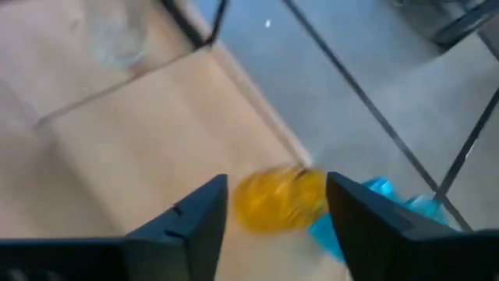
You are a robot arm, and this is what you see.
Lining my fingers up with the small yellow vase @ (279, 204) takes a sideways move of one centimetre to the right.
The camera sees the small yellow vase @ (279, 204) at a depth of twenty-one centimetres.
